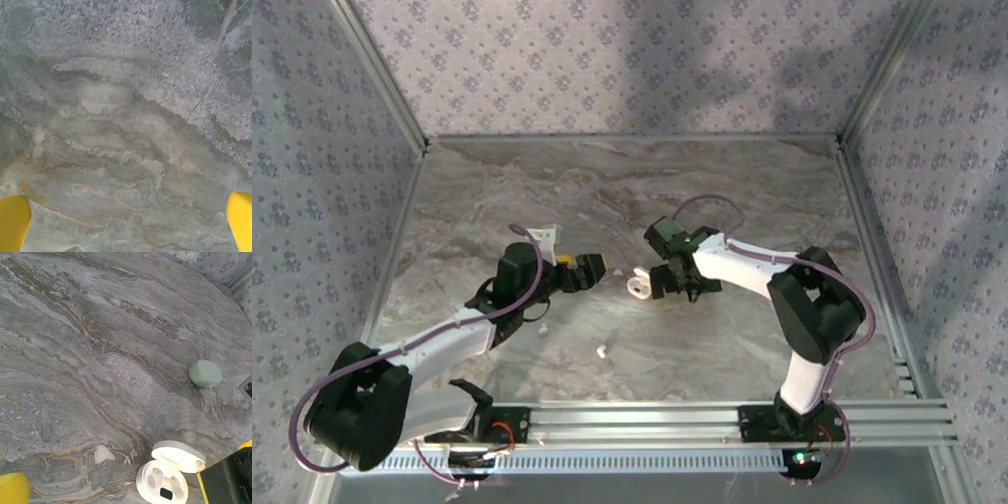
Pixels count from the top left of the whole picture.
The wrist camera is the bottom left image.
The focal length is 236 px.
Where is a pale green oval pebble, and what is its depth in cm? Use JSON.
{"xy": [205, 373], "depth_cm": 36.0}
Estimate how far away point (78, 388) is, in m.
0.246
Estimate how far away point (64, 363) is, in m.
0.250
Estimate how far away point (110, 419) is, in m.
0.251
